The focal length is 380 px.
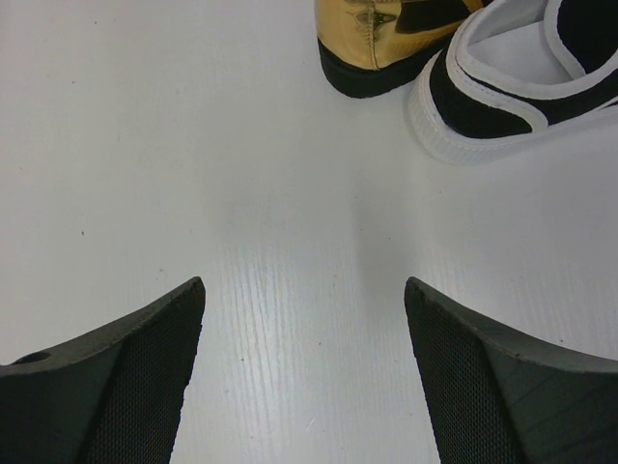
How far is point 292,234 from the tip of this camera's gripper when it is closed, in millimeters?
140

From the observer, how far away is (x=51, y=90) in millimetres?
340

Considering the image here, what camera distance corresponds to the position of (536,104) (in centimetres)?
19.5

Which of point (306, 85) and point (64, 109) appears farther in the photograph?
point (64, 109)

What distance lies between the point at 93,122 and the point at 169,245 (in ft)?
0.437

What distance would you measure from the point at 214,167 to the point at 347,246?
0.405 ft

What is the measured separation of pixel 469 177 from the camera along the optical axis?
0.869ft

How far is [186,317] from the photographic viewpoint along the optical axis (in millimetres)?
126

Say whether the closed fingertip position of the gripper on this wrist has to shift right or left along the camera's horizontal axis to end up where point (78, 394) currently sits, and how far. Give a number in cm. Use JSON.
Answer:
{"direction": "left", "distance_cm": 3.9}

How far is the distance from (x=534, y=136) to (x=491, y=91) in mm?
54

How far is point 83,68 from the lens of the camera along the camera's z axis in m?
0.335

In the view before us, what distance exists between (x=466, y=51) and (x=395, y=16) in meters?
0.050

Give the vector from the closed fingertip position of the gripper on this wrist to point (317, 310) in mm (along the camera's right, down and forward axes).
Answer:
(9, 37, 131)

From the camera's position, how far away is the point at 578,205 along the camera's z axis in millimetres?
250

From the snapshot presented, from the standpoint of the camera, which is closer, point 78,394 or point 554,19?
point 78,394

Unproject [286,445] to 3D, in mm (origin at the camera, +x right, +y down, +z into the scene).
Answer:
(-15, 157, 278)

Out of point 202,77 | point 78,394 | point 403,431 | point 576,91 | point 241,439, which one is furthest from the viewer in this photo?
point 202,77

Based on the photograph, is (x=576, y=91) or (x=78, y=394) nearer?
(x=78, y=394)

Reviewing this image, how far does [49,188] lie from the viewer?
33.3 centimetres

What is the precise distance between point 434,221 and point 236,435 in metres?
0.218

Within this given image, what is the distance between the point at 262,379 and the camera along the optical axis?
11.20 inches

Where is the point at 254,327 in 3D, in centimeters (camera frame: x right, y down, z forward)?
(-4.0, 7.2, 28.8)

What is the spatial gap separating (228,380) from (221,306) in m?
0.056

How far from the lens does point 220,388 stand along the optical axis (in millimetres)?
290

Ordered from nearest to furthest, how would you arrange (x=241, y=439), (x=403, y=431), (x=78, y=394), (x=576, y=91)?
(x=78, y=394) → (x=576, y=91) → (x=403, y=431) → (x=241, y=439)

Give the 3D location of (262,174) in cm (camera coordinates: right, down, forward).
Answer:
(-3.5, -4.6, 29.5)

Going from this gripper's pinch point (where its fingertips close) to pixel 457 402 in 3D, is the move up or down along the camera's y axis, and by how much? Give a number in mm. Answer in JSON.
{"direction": "down", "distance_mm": 22}
